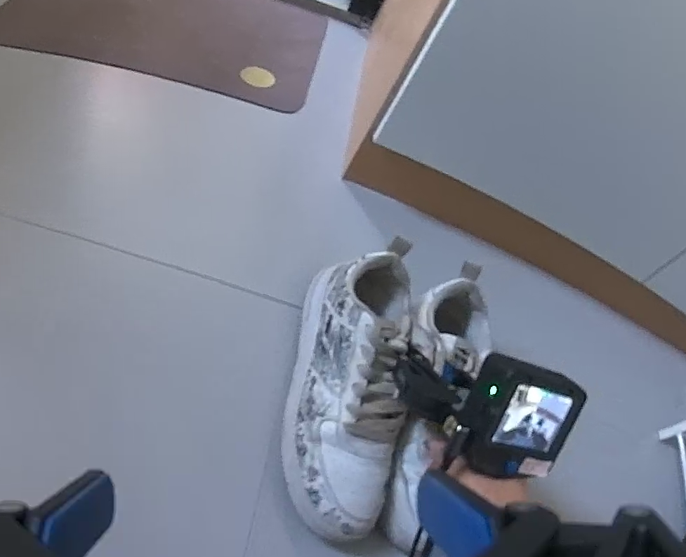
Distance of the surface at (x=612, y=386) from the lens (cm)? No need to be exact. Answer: 74
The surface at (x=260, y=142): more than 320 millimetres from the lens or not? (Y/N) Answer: Y
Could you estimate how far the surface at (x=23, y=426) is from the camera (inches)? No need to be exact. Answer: 16
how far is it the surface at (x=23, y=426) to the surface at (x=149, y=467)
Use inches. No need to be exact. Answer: 5
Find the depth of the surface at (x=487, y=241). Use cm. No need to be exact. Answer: 77
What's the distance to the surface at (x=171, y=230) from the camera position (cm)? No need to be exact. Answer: 58
